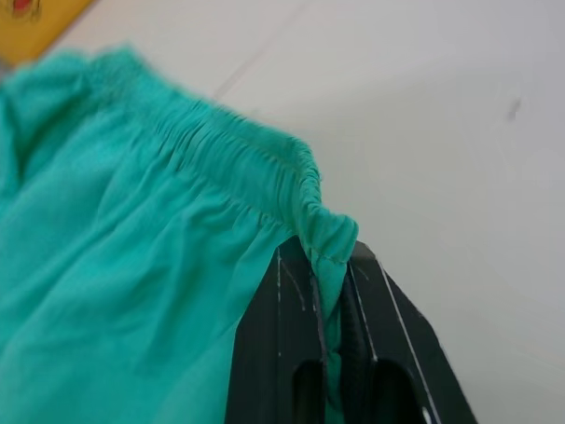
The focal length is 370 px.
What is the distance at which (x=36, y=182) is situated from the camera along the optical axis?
0.502 feet

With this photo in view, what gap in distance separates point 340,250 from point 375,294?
0.011m

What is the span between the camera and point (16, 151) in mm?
162

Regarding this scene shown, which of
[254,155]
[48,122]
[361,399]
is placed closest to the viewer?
[361,399]

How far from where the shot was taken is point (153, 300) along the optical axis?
111 millimetres

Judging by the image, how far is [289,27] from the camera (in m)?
0.217

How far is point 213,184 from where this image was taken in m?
0.117

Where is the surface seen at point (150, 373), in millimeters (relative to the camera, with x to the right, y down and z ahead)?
(-38, 47, 104)

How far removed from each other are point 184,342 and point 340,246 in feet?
0.196

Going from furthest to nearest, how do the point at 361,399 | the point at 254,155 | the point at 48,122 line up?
the point at 48,122
the point at 254,155
the point at 361,399

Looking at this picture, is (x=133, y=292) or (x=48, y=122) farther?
(x=48, y=122)

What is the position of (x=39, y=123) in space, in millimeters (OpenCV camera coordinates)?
(-110, -40, 161)

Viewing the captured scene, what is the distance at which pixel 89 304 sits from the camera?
0.375 ft

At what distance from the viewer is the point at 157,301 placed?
110mm

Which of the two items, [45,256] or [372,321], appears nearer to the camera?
[372,321]

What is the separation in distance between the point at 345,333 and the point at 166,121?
0.099 m

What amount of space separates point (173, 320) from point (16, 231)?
90mm

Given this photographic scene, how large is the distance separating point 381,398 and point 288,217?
0.051m

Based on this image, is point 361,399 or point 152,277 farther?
point 152,277

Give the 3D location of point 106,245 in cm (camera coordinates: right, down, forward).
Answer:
(-6.0, 1.1, 12.2)

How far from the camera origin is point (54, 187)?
0.145 meters

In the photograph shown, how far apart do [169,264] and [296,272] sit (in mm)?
58

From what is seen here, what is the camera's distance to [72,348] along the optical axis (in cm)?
11.3
